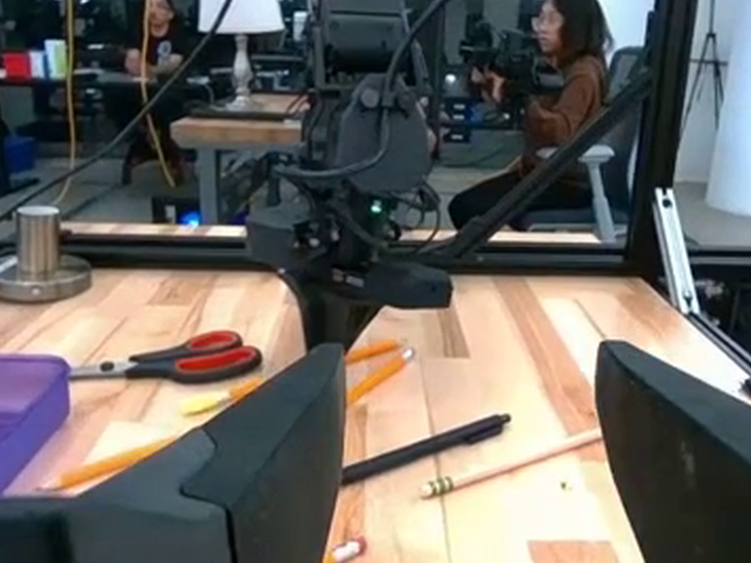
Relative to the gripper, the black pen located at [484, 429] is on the right.
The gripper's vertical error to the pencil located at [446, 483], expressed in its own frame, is 21.6 centimetres down.
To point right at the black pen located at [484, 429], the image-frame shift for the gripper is down.
